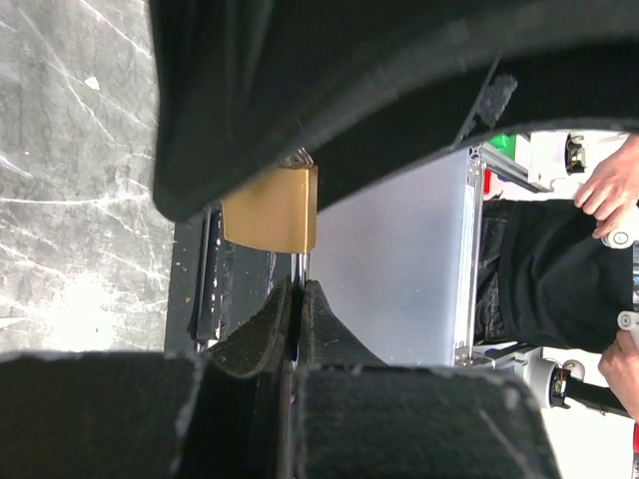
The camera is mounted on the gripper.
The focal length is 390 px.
does the spot at pixel [603, 395] sit further than 130 centimeters away from the lens
Write 1 for yes and 0 for no. Answer: 0
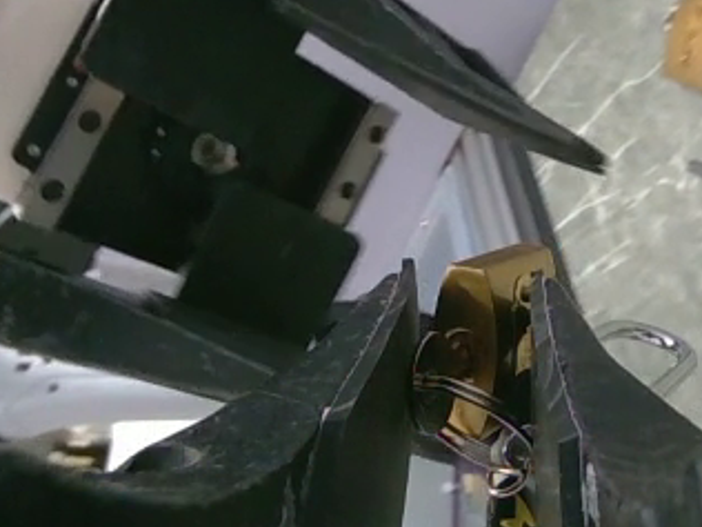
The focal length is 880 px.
does the spot at pixel [376, 412] sit further than 20 centimeters away from the lens
Write 1 for yes and 0 for no. Answer: 0
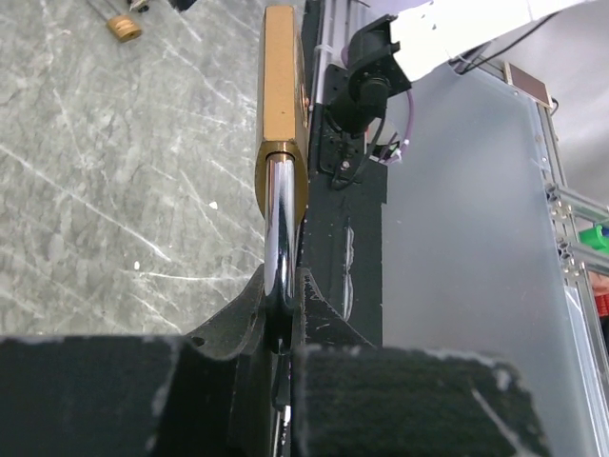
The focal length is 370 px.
does the spot at pixel [558, 43] sit further than 200 centimeters away from the lens
Write 1 for yes and 0 for no. Answer: 0
